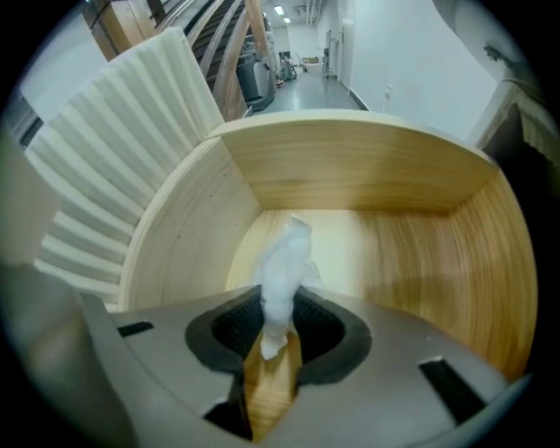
How far away from the viewer does the point at x=264, y=145 sit? A rough figure will do. Answer in a sentence. The point at x=264, y=145 appears at a camera distance of 3 in.
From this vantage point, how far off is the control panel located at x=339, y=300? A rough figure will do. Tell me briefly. I can't find the control panel in this picture.
